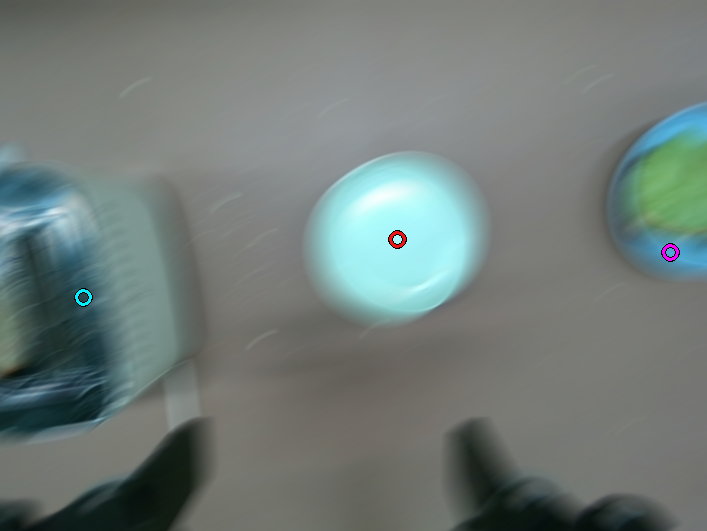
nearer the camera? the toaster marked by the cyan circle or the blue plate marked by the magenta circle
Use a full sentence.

From the camera's viewpoint, the closer of the toaster marked by the cyan circle and the blue plate marked by the magenta circle is the toaster.

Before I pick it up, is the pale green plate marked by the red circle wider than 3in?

yes

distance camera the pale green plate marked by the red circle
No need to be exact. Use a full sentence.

The depth of the pale green plate marked by the red circle is 22in.

